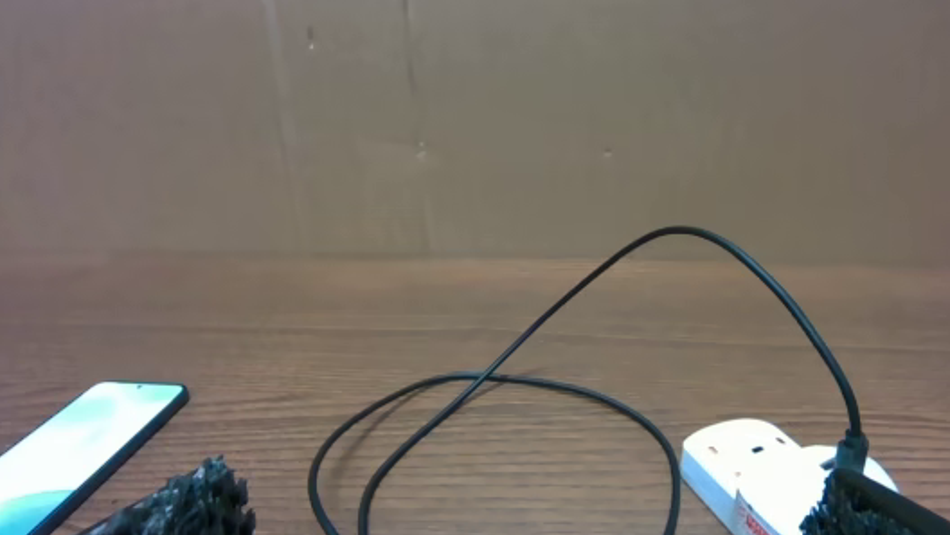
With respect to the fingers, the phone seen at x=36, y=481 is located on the left.
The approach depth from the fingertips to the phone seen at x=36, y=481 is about 186 mm.
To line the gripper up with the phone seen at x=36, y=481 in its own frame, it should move 296 mm to the left and 176 mm down.
